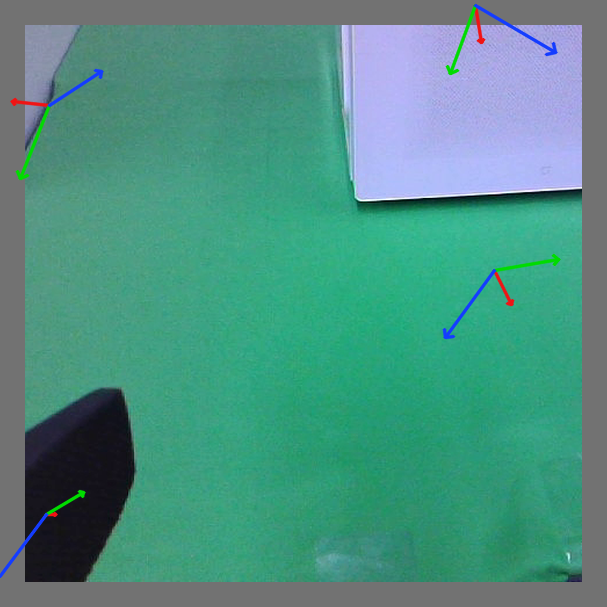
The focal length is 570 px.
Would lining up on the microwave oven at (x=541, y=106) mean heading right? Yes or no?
yes
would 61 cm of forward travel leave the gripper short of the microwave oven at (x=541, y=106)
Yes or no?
no
